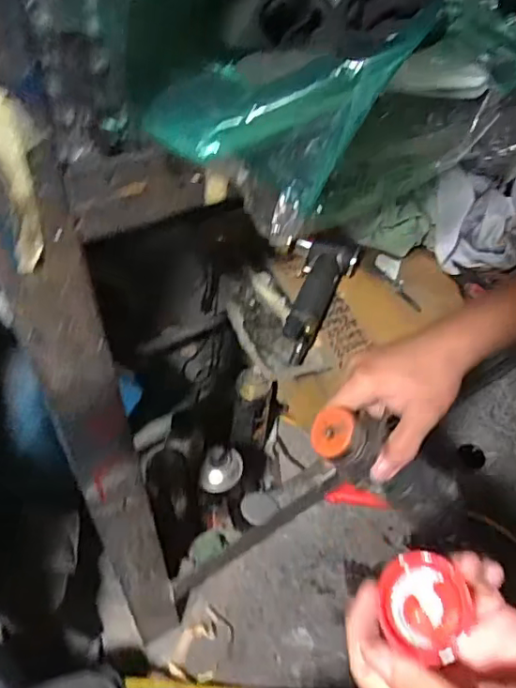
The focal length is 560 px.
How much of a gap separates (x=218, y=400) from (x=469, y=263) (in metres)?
0.430

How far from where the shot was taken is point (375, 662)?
10.97 inches

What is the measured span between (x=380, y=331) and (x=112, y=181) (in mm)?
422

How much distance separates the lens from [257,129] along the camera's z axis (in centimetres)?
28.8

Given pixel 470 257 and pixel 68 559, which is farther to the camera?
pixel 470 257

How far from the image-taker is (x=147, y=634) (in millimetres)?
738

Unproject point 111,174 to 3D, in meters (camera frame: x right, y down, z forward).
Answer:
(-0.079, -0.093, 0.306)

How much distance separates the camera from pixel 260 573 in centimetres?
82.5

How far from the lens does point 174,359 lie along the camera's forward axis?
110.3 cm

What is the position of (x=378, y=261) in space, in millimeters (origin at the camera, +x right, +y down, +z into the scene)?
(161, -111, 726)

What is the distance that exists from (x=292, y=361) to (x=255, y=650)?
388 millimetres

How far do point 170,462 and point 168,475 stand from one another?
18 millimetres

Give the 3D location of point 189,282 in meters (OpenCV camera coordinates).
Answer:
(-0.140, -0.132, 1.173)

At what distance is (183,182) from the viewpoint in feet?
1.084

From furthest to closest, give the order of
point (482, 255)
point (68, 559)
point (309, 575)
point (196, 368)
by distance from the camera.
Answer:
point (196, 368) → point (309, 575) → point (482, 255) → point (68, 559)

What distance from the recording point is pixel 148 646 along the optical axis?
751 mm

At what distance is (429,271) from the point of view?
0.723 metres

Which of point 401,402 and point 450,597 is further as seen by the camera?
point 401,402

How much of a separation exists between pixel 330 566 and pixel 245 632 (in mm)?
145

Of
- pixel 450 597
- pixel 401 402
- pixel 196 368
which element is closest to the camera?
pixel 450 597

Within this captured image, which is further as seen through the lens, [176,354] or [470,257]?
[176,354]

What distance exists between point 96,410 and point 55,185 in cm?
18.0

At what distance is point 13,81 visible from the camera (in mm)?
253
